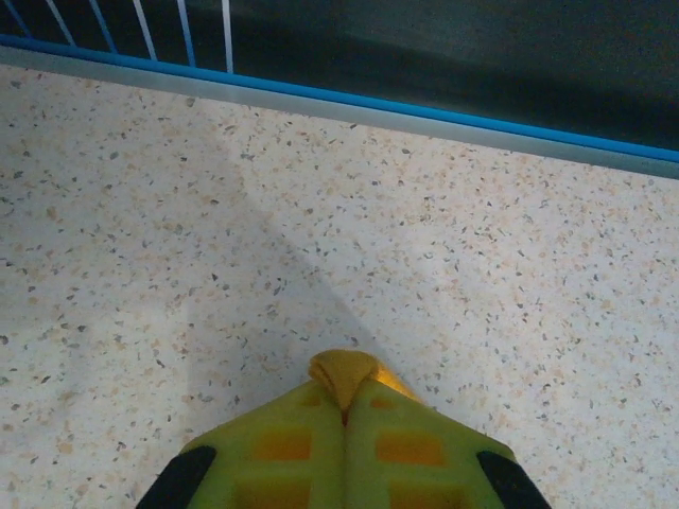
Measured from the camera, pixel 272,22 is 17.9 centimeters away.
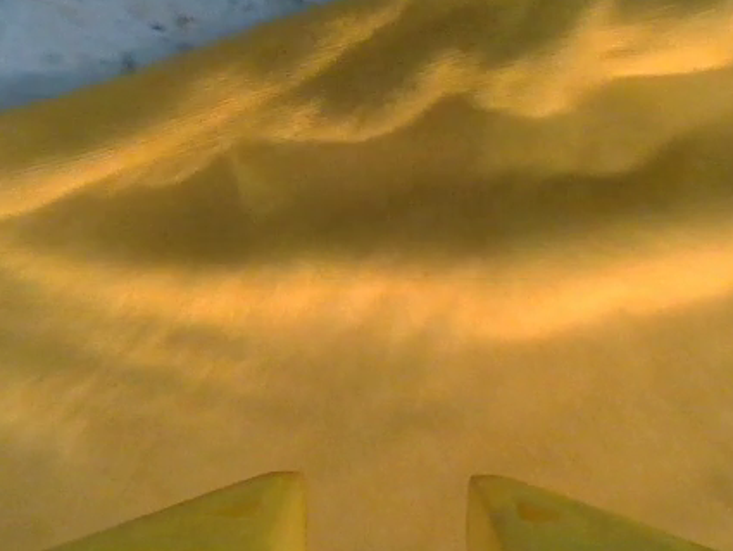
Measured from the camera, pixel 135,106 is 11.2 centimeters away.
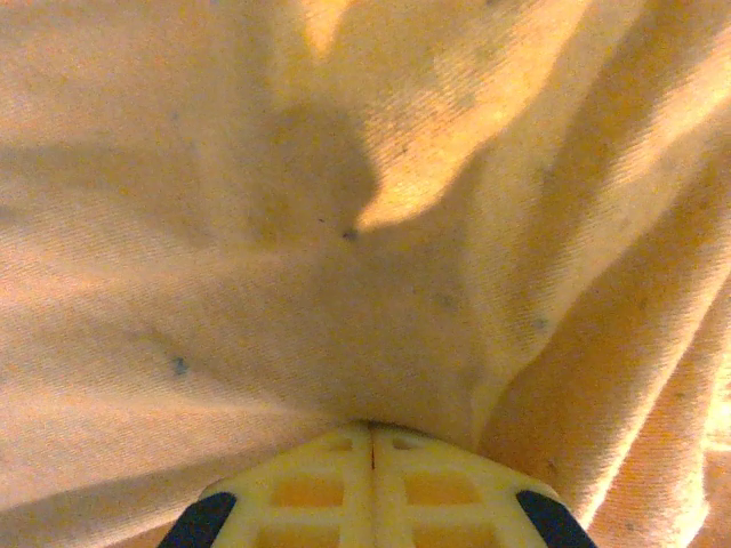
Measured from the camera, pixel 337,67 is 7.2 centimeters away.
